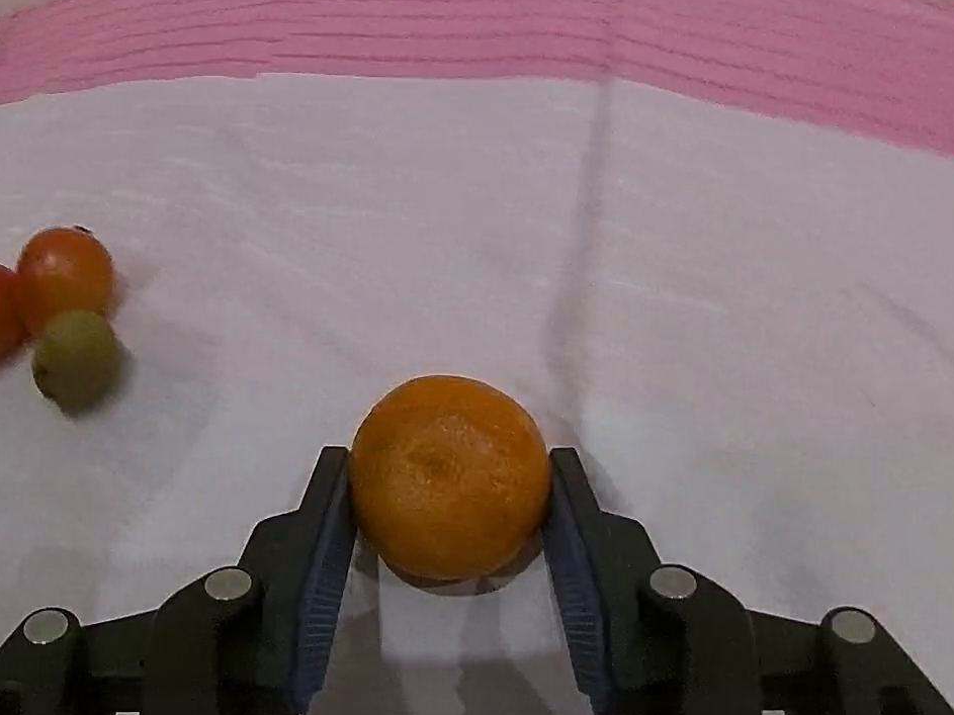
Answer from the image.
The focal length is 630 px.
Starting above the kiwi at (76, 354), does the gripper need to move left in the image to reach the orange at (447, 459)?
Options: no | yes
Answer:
no
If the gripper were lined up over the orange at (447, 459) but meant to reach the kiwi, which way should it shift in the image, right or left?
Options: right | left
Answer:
left
